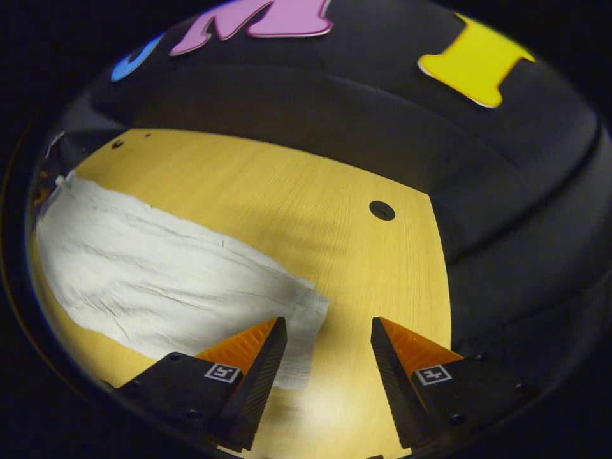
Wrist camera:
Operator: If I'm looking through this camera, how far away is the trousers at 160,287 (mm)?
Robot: about 189 millimeters
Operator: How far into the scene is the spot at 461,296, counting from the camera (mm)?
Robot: about 370 millimeters
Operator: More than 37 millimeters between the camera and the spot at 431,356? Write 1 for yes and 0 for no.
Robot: 1
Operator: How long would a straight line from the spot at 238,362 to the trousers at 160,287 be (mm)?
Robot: about 179 millimeters
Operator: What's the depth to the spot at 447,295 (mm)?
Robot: about 271 millimeters
